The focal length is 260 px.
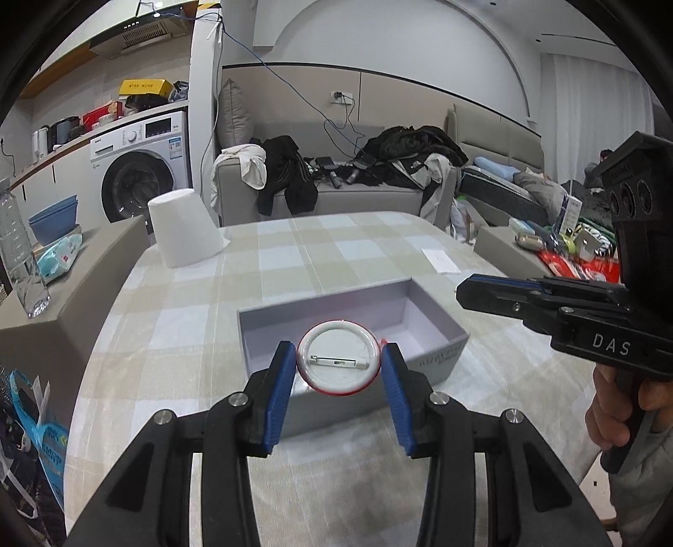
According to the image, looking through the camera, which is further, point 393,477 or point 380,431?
point 380,431

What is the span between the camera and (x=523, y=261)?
1.297 ft

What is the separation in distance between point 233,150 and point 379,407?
1228mm

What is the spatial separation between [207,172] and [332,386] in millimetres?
1387

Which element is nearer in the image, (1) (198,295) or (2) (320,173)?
(1) (198,295)

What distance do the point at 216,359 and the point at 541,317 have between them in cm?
27.7

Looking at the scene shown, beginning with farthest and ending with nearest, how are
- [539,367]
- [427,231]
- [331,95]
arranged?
[331,95]
[427,231]
[539,367]

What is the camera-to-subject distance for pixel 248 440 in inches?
2.47

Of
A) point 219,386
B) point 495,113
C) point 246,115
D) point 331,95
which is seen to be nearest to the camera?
point 219,386

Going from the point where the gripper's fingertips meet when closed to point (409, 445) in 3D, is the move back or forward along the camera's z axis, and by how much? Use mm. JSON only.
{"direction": "back", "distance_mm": 65}

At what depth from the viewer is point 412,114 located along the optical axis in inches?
67.09

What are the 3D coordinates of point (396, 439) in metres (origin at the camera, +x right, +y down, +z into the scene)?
(0.049, 0.125, 0.184)

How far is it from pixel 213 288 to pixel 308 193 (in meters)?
0.928

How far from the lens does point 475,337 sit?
286 millimetres

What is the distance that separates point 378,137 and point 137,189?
4.989 feet

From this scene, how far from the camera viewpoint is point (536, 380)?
0.223 metres

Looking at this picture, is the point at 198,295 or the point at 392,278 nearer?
the point at 198,295

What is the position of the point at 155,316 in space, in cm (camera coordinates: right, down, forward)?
(-24.7, 3.9, 28.9)

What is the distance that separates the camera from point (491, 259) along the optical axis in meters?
0.476

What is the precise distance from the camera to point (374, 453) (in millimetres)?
174

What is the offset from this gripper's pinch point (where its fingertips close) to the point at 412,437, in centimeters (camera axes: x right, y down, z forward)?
(2.3, 1.0, -6.4)

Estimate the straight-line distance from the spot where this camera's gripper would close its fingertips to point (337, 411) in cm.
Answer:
8.0

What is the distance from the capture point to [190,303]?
1.044 feet

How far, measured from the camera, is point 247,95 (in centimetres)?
131.2

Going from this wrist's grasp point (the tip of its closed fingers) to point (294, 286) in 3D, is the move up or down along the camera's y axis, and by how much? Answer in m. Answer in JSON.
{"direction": "up", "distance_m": 0.037}

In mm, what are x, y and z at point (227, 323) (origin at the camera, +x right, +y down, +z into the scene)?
(-131, 43, 292)

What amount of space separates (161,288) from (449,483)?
0.427m
